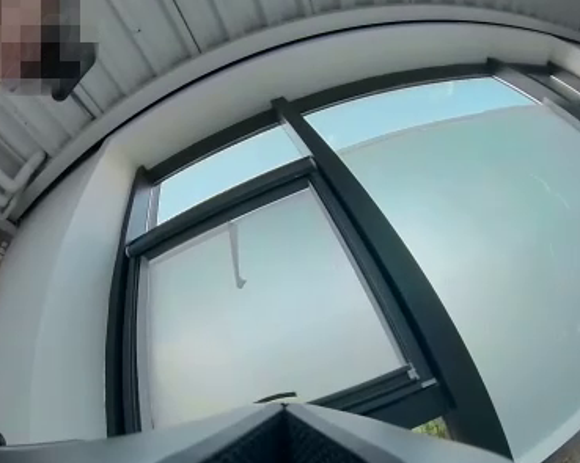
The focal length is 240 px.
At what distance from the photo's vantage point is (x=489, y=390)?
36.4 cm

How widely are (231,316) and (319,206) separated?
1.573 ft

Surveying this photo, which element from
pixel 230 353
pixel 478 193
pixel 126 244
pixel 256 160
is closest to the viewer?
pixel 230 353

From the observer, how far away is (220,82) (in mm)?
1178

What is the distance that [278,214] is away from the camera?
889 millimetres

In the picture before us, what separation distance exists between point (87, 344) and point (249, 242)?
628mm

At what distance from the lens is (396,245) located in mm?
561

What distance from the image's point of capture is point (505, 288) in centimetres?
50.5

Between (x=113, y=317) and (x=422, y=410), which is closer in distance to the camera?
(x=422, y=410)

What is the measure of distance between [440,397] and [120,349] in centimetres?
89.2

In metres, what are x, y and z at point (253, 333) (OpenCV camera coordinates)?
(-0.103, 0.285, 0.620)

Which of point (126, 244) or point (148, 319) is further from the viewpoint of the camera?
point (126, 244)

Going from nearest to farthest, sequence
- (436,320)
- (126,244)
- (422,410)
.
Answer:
(422,410), (436,320), (126,244)

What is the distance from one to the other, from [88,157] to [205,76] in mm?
870

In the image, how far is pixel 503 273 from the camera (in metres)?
0.531

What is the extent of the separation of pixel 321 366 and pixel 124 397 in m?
0.585

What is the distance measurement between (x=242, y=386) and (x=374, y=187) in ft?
2.546

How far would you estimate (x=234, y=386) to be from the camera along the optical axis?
53.1 centimetres

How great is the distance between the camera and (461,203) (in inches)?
28.06

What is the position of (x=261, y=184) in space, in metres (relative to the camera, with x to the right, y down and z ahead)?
(-0.099, -0.169, 0.855)

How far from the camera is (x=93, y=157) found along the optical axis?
119.8 centimetres

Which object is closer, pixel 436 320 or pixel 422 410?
pixel 422 410

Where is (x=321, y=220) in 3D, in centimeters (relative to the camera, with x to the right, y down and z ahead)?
(10.8, -3.9, 82.2)
